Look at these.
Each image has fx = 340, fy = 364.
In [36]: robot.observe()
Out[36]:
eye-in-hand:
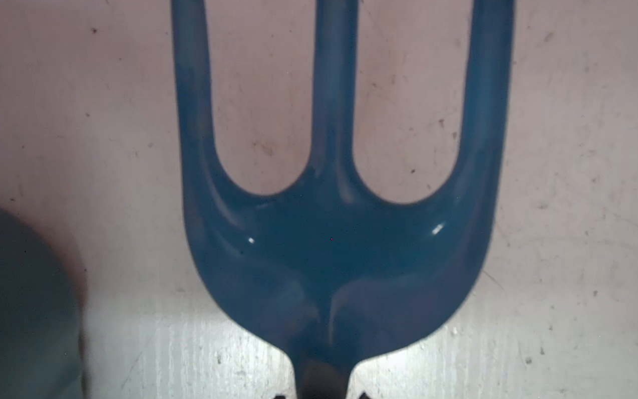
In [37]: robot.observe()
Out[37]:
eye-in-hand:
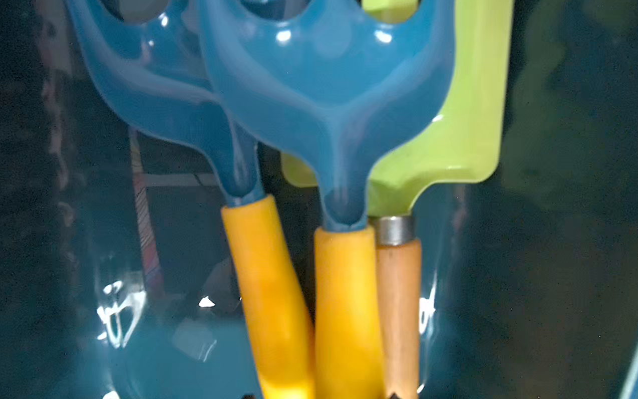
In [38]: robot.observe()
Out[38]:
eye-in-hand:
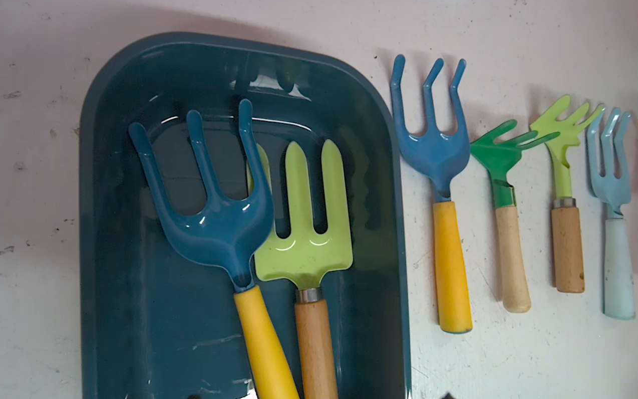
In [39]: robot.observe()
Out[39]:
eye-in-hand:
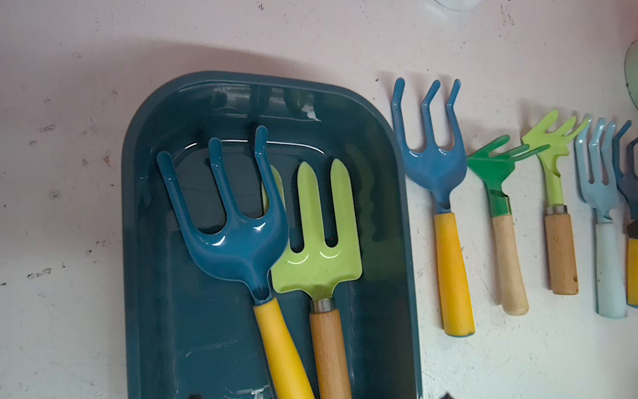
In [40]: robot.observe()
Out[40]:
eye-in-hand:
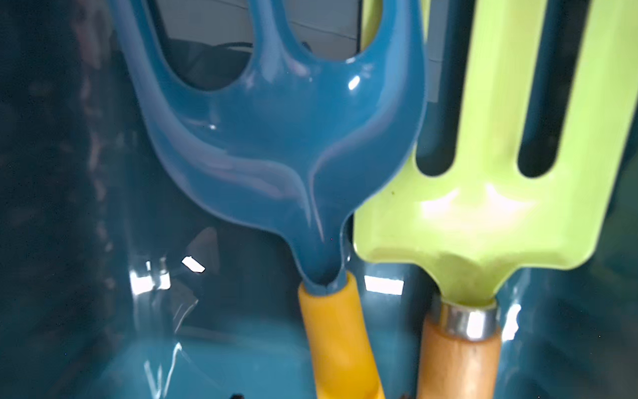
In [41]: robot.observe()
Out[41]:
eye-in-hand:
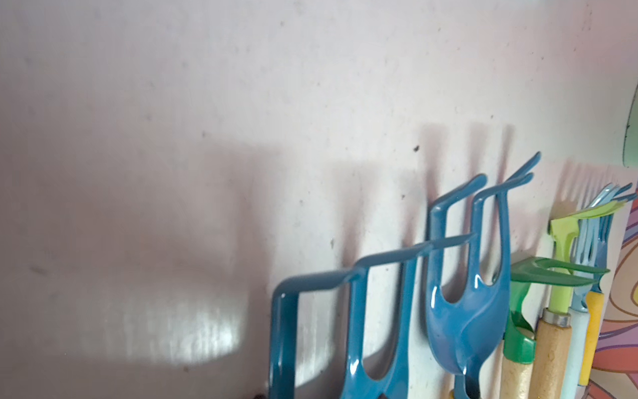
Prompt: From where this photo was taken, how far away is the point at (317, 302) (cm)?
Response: 10.1cm

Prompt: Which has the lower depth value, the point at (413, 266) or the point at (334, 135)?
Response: the point at (334, 135)

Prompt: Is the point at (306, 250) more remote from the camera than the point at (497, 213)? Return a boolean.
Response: false

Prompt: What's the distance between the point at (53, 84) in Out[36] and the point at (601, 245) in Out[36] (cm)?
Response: 20.3cm

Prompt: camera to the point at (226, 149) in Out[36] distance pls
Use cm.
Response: 11.9cm

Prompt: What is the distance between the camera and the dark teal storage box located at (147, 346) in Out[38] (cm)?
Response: 19.9cm

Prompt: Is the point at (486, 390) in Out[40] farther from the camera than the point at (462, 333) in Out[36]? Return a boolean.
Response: false

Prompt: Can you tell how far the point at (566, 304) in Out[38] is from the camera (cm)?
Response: 34.8cm

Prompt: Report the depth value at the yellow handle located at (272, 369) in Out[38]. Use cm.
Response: 20.7cm

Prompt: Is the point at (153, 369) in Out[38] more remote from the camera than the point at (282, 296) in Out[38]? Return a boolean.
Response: false

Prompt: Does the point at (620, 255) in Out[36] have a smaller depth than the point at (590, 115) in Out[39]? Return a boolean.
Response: true

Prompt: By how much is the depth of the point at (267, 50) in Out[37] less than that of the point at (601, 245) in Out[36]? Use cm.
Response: 3.6cm

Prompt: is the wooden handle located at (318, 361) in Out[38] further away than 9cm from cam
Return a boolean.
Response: true

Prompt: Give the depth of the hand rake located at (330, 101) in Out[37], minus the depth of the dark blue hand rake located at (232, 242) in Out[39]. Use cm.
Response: -13.4cm

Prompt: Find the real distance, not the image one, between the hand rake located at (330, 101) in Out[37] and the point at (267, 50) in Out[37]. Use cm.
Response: 2.0cm

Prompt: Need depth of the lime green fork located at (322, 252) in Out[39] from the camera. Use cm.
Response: 25.2cm

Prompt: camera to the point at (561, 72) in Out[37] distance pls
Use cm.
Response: 9.2cm

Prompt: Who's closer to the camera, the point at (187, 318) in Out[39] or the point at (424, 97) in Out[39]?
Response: the point at (187, 318) in Out[39]

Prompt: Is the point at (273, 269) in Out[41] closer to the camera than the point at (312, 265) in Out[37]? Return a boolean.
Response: true

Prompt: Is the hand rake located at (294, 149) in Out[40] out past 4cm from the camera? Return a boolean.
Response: true

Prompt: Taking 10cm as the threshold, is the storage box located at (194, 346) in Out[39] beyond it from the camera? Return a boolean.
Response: true

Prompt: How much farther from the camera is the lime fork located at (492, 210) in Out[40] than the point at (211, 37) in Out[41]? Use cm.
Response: 3.2cm

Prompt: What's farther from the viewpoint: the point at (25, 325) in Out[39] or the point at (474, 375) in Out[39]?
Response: the point at (474, 375) in Out[39]

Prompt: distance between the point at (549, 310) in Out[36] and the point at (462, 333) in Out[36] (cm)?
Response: 3.4cm

